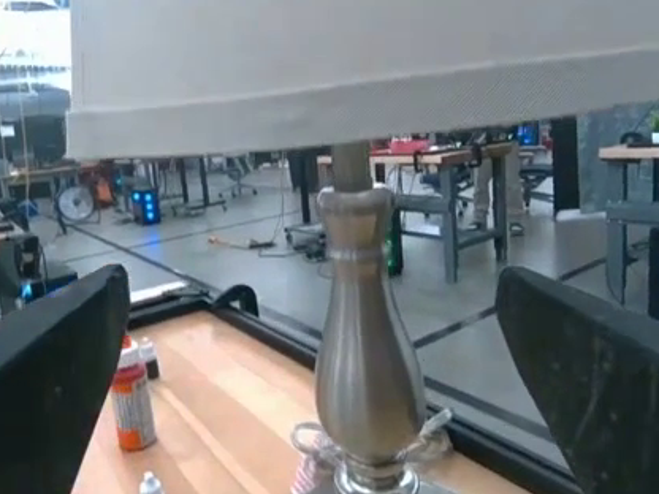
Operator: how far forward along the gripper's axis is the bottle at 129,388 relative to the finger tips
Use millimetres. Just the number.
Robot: 286
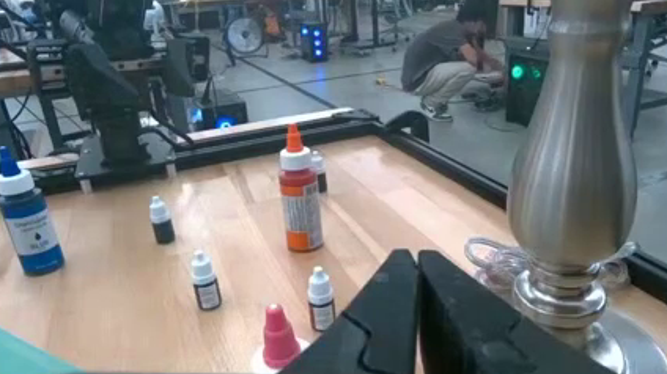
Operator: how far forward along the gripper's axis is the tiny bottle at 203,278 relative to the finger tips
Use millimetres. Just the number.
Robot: 258
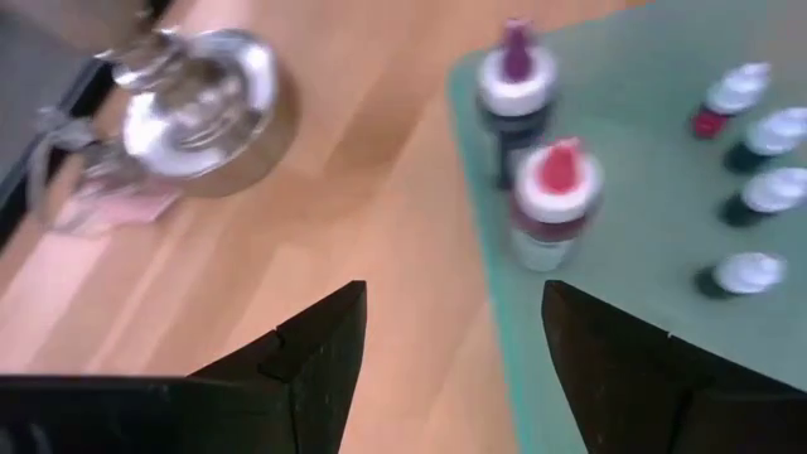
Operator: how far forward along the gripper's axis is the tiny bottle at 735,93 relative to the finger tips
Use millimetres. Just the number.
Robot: 120
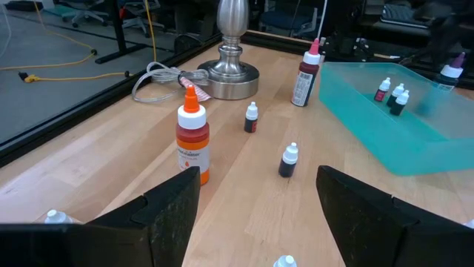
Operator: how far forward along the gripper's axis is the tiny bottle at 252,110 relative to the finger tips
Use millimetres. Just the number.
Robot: 254
